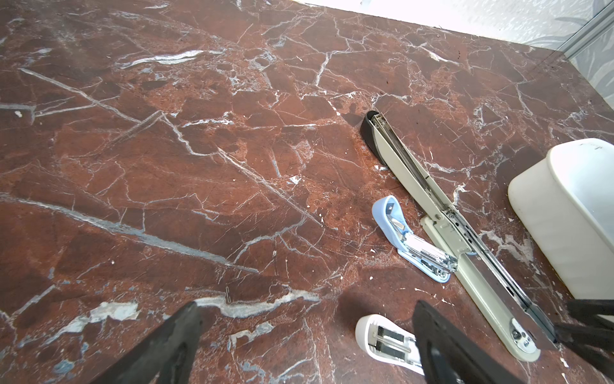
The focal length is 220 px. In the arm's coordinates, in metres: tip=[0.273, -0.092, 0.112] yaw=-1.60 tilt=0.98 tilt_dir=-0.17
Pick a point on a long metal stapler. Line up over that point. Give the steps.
Long metal stapler: at (521, 324)
Where the gripper would land: (279, 316)
Offset right in the image ≈ 0.223 m
Offset up in the image ≈ -0.007 m
Image right, in the arm's axes = (cos(yaw), sin(yaw)) = (cos(-1.60), sin(-1.60)) = (-0.029, -1.000)
Image up, in the arm's axes = (-sin(yaw), cos(yaw)) = (1.000, -0.029)
Move = offset right * image right + offset up * image up = 0.223 * (-0.029, -1.000) + (-0.007) * (1.000, -0.029) = (-0.013, -0.223) m
Goal = tip + move = (0.273, -0.092) + (-0.013, -0.223) = (0.260, -0.315) m
Distance to move = sqrt((-0.013)^2 + (-0.223)^2) = 0.223 m
Lined up before moving (within 0.02 m)? 0.223 >= 0.02, so no
